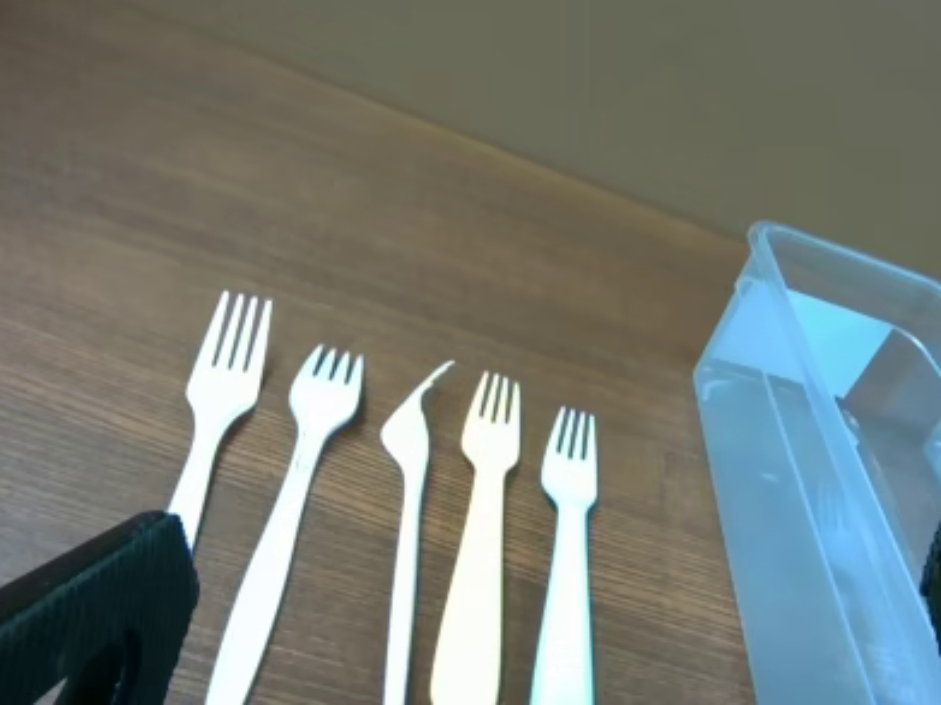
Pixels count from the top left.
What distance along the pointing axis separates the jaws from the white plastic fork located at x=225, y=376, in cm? 20.0 cm
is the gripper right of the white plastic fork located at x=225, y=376 Yes
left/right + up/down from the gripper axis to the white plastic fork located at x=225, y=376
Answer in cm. Left by 14.2 cm / down by 10.8 cm
